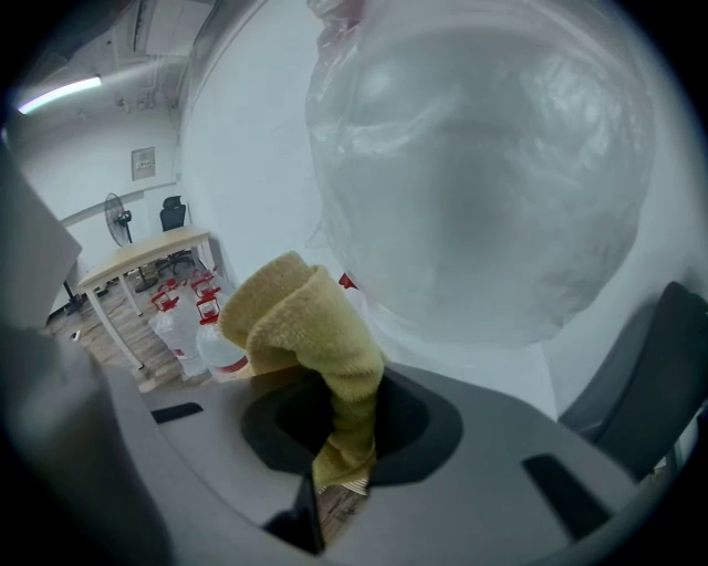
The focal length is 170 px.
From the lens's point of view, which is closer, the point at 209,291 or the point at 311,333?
the point at 311,333

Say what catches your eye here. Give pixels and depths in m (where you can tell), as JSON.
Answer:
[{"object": "cloth", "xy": [313, 331], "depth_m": 0.067}, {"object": "jugs", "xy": [187, 322]}, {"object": "bottle", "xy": [486, 166]}]

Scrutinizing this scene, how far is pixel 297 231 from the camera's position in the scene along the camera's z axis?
0.458m

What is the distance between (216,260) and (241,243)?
60.9cm

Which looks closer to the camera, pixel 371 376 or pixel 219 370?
pixel 371 376

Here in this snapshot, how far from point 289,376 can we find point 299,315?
0.035 m

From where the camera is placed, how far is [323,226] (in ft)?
1.285

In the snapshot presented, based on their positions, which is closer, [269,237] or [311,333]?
[311,333]

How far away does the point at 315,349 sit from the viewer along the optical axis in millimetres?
66

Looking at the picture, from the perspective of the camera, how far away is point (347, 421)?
80mm

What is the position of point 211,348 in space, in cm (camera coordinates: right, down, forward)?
(-66.4, 31.7, 59.1)

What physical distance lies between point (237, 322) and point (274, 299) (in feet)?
0.078

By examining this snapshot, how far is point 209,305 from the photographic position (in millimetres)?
654

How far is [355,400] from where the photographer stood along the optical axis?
0.245 ft

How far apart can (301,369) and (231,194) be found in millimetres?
971

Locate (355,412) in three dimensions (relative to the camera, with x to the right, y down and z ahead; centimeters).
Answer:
(-0.1, 7.4, 7.8)

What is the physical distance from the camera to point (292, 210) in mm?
442

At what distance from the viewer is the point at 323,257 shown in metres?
0.429
